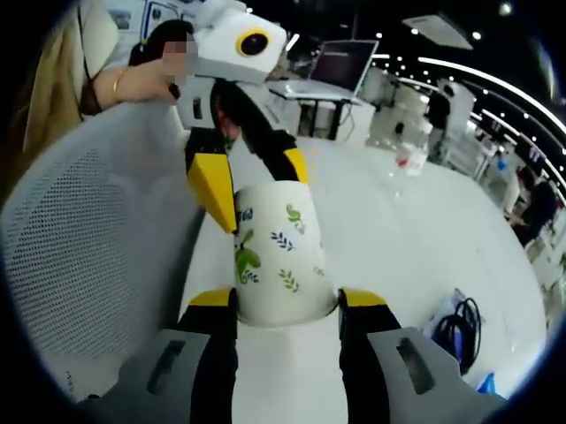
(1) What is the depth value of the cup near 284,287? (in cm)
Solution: 8.8 centimetres
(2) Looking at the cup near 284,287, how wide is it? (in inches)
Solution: 2.0 inches
